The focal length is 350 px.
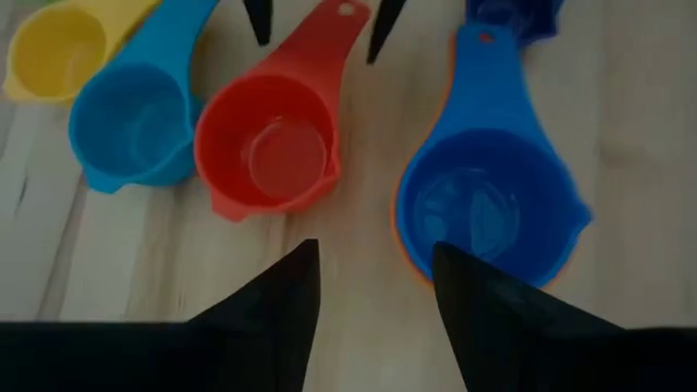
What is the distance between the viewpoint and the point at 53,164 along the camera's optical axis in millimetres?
241

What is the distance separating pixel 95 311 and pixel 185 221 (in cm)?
8.1

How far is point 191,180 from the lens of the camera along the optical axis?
0.232m

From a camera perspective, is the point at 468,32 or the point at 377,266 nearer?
the point at 468,32

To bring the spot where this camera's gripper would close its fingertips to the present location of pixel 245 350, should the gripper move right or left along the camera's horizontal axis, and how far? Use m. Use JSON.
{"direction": "left", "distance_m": 0.024}

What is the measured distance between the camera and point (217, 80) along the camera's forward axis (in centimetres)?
24.1

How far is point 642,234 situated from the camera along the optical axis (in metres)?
0.205

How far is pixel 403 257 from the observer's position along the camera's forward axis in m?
0.215

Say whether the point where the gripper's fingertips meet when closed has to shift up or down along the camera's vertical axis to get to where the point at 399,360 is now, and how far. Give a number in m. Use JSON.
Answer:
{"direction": "down", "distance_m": 0.076}

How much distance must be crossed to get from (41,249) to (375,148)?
23.1 centimetres

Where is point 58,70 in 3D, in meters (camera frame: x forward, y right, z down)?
(0.238, -0.200, -0.088)

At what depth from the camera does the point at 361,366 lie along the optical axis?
207 millimetres

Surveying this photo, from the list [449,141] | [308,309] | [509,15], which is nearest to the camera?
[308,309]

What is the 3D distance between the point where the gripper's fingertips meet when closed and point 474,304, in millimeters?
35

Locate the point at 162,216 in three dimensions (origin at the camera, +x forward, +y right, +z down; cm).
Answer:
(22.9, -12.3, 1.1)

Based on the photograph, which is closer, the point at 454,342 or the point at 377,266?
the point at 454,342

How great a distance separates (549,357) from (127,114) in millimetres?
259

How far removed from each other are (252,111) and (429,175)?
0.112 metres

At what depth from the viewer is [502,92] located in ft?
0.550

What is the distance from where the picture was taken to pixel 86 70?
245 mm

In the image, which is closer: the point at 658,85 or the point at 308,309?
the point at 308,309

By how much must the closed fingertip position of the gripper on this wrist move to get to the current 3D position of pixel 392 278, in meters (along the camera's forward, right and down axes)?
(0.104, 0.015, 0.029)

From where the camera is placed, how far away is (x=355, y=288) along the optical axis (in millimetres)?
214

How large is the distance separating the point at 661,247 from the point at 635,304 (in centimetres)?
3.7

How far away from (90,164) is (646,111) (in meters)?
0.331

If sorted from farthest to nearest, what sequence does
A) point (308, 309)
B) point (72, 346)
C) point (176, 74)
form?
point (176, 74)
point (308, 309)
point (72, 346)

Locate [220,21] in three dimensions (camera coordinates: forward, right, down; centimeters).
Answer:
(24.8, -9.2, -12.6)
